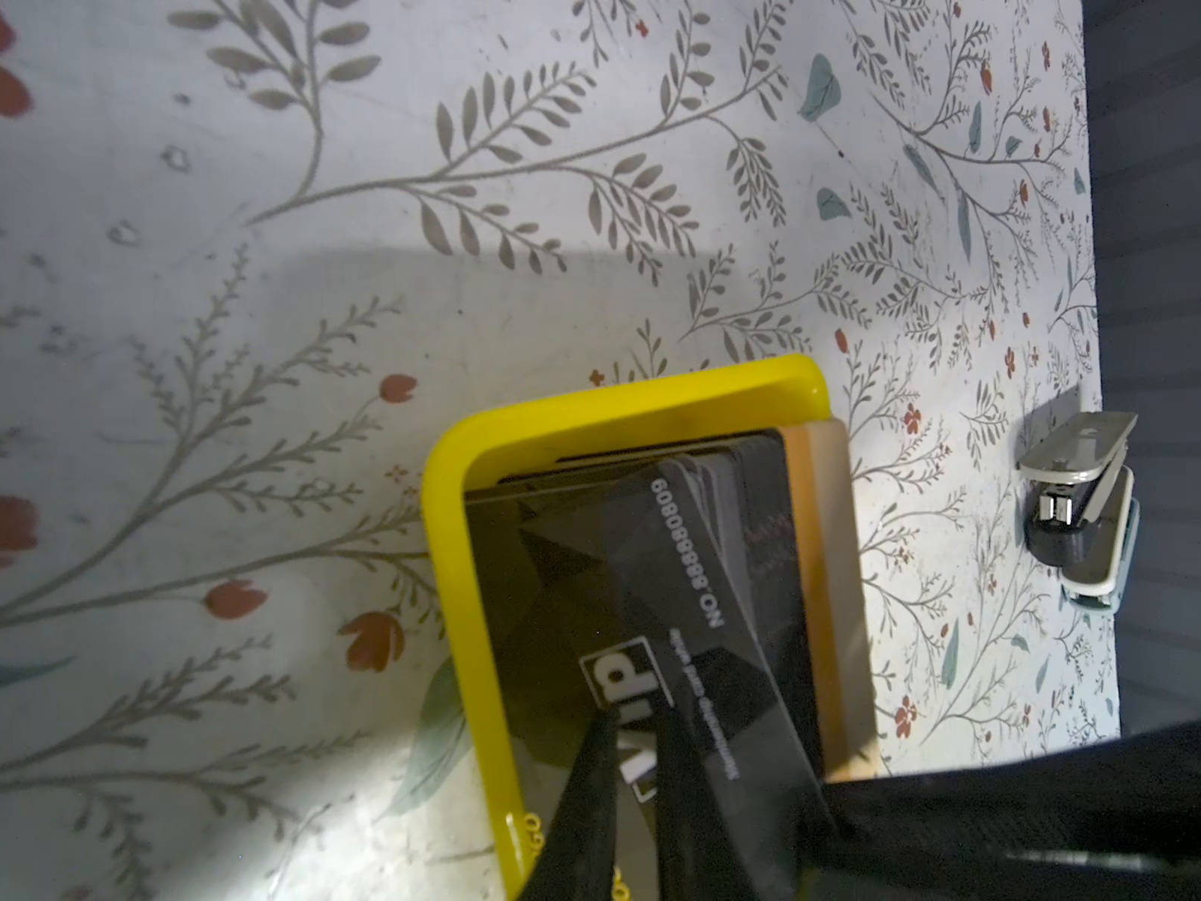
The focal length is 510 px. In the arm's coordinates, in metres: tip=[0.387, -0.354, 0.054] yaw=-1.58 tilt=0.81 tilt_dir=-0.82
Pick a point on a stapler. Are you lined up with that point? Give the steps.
Stapler: pixel (1076, 523)
Going straight down, the gripper lands at: (632, 737)
Gap right in the picture: about 0.335 m
Gap up in the picture: about 0.021 m
Picture right, in the arm's axes = (cos(yaw), sin(yaw)) = (cos(-1.58), sin(-1.58)) = (-0.009, -1.000)
Picture up, in the arm's axes = (-sin(yaw), cos(yaw)) = (1.000, -0.009)
Move = gap right * picture right + gap up * picture up = 0.335 * (-0.009, -1.000) + 0.021 * (1.000, -0.009) = (0.018, -0.335) m
Goal = tip + move = (0.387, -0.354) + (0.018, -0.335) = (0.405, -0.689) m
Length of the move = sqrt(0.018^2 + (-0.335)^2) = 0.335 m
Lined up (within 0.02 m)? 0.335 >= 0.02, so no
